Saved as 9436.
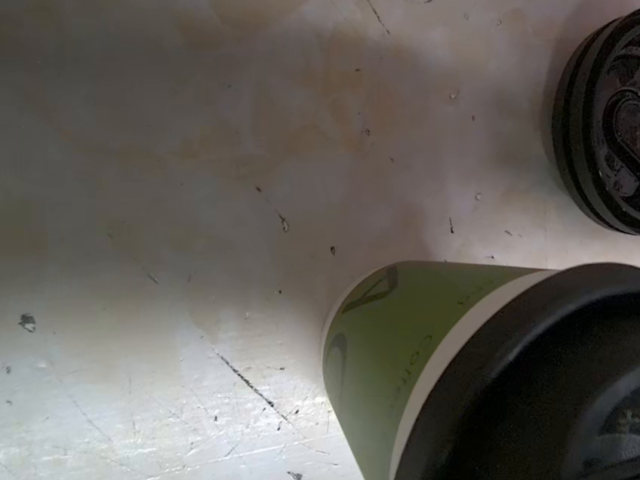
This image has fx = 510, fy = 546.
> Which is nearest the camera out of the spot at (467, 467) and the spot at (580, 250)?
The spot at (467, 467).
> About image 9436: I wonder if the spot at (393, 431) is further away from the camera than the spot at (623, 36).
No.
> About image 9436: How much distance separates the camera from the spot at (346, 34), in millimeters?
189 millimetres.
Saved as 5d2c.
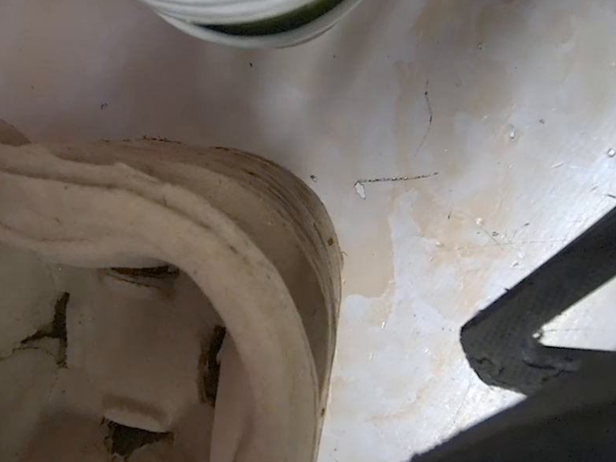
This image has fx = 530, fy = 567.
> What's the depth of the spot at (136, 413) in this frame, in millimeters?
164 millimetres.
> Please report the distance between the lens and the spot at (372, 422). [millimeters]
250 millimetres.
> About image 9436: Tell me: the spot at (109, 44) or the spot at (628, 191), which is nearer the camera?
The spot at (109, 44).
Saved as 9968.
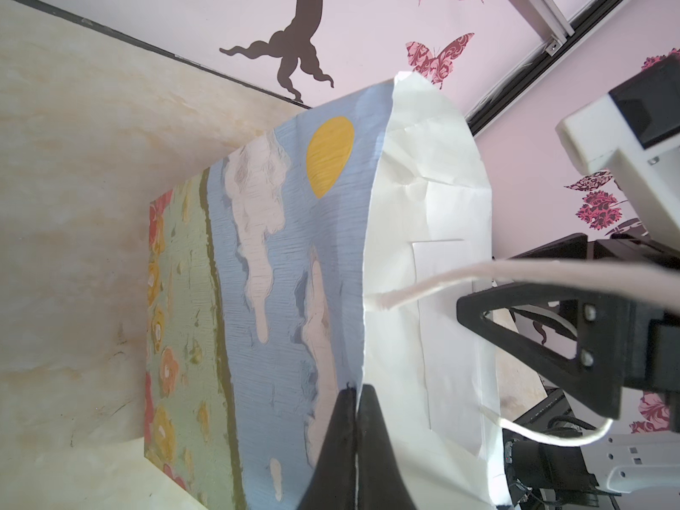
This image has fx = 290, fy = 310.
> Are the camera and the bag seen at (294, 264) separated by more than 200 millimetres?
No.
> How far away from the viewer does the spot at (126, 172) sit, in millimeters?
380 millimetres.
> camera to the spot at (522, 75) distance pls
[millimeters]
787 millimetres.
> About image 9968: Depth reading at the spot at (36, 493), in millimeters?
241 millimetres.
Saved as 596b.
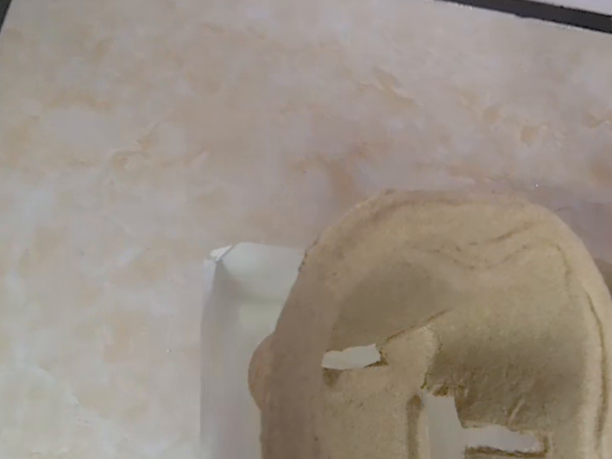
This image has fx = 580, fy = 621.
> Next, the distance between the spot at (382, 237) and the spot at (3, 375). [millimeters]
425 millimetres.
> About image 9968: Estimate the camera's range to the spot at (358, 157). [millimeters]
95 millimetres.
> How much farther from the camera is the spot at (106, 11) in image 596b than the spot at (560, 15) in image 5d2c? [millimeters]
322 millimetres.
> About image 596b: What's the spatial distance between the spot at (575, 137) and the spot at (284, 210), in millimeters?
270 millimetres.
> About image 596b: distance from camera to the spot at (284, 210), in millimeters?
485 millimetres.
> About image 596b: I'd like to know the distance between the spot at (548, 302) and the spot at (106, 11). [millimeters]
513 millimetres.
